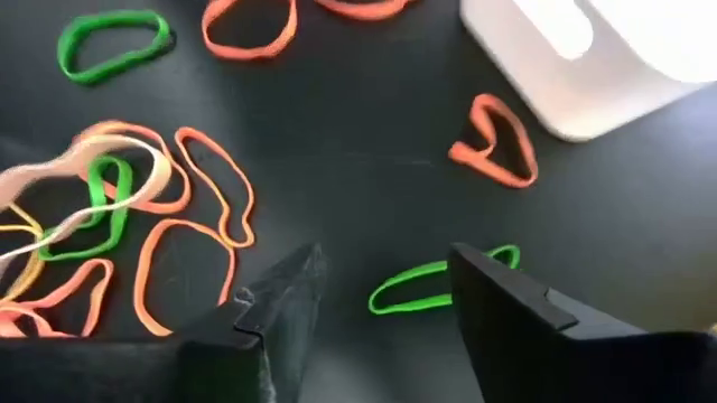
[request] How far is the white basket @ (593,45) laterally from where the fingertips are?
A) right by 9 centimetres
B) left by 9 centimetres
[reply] A
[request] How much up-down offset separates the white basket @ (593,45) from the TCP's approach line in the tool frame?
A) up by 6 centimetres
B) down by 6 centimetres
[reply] A
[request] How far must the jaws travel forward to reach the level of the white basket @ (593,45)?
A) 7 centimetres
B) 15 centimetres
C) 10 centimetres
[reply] A
